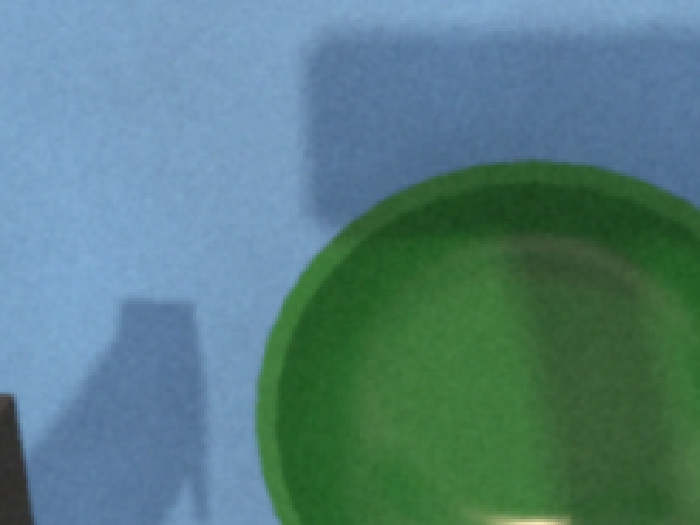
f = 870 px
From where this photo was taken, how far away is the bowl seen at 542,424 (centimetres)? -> The depth is 13.9 centimeters.
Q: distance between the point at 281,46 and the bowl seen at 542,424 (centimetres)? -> That's roughly 7.2 centimeters.
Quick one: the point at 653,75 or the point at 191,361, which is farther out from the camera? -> The point at 191,361, I'd say.
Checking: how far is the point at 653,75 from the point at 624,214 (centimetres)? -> Around 2.4 centimeters.
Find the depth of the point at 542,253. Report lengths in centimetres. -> Close to 13.1 centimeters.
